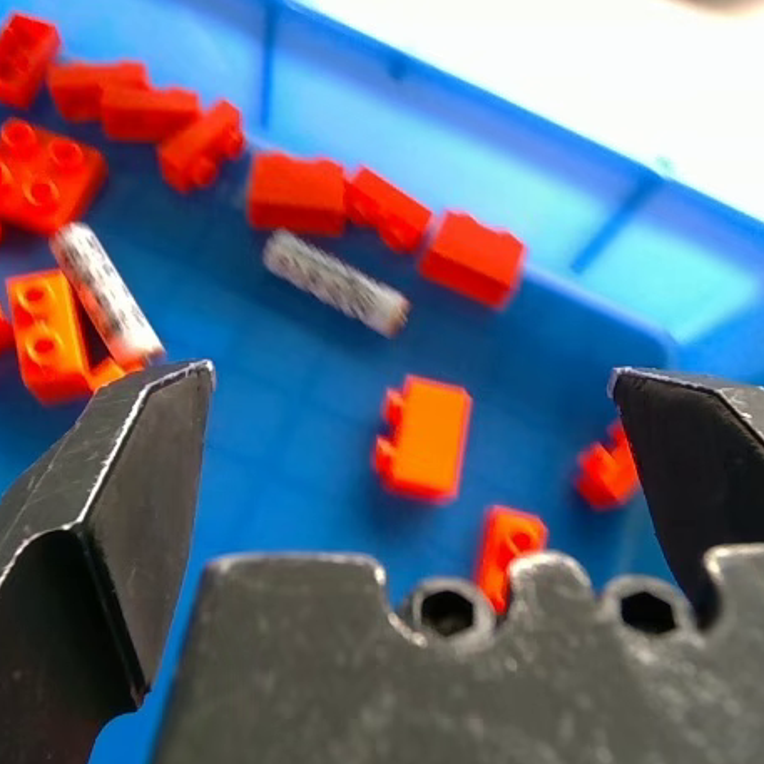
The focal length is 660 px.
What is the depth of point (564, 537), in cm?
20.5
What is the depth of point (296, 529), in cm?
19.0
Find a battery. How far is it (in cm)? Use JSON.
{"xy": [311, 269], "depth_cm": 20.9}
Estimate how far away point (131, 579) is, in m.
0.066
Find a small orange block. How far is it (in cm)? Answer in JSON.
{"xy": [418, 462], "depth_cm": 18.9}
